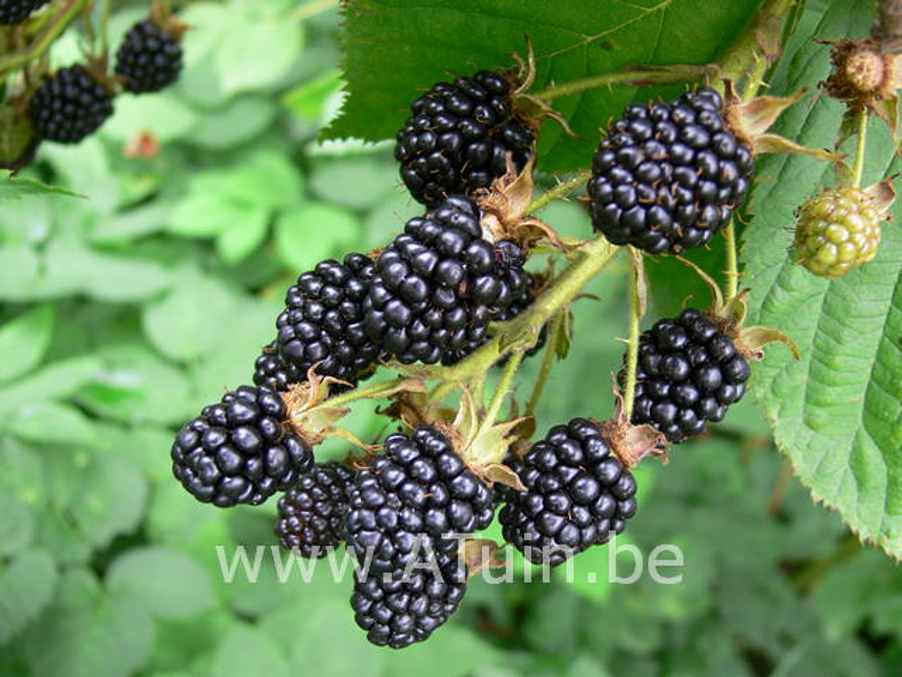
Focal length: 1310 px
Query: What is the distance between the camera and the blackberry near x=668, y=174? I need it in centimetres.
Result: 16.3 cm
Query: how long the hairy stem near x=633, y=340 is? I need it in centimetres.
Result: 2.3 cm
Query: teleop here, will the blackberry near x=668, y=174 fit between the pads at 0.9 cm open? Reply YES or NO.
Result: NO
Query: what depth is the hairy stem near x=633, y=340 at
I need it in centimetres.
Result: 18.3 cm
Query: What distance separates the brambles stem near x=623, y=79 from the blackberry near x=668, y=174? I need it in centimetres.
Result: 3.4 cm
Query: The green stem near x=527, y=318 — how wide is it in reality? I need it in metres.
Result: 0.003 m
